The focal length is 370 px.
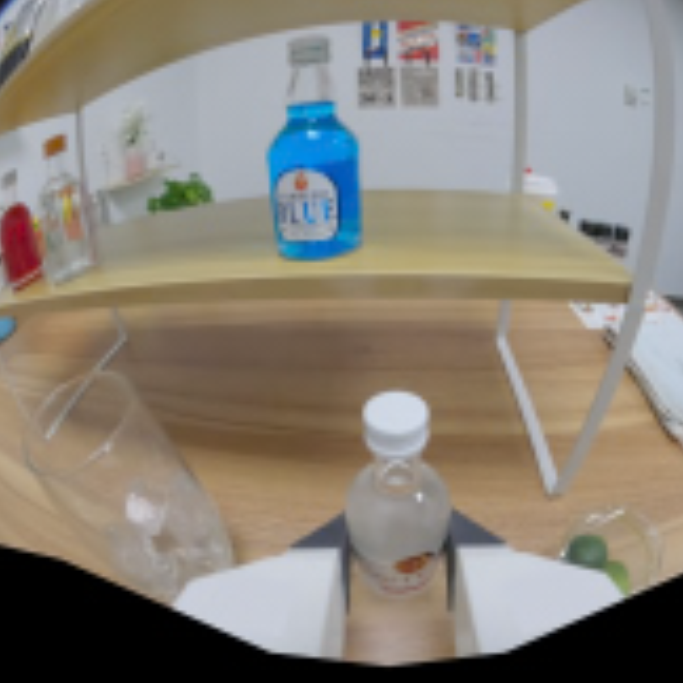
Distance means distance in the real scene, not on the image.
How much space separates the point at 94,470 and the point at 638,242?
2.59 m

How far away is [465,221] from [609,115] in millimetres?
2154

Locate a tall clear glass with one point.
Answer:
(120, 461)

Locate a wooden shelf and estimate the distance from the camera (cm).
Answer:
(444,250), 15.5 cm

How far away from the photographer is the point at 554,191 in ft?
1.55

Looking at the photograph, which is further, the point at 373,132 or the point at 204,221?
the point at 373,132

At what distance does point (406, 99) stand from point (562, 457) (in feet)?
6.09

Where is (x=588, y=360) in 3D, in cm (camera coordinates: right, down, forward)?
(25.6, 2.1, 32.3)

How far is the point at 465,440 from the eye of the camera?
0.26 m

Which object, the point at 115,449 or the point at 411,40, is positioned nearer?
the point at 115,449

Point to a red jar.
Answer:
[18,246]

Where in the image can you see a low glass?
[600, 545]

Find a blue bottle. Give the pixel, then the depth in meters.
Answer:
[314, 179], 0.134 meters

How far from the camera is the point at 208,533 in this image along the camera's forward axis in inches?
5.91

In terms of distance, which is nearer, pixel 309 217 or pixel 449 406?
pixel 309 217

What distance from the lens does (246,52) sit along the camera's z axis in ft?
4.84

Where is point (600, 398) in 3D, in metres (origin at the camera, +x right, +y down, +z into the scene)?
(0.129, 0.030, 0.151)

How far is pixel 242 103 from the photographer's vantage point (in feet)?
5.41

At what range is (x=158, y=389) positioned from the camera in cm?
34.8

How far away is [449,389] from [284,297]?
0.21 meters

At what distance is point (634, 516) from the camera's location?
132 millimetres

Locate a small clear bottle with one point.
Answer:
(398,495)

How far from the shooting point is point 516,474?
0.23 metres
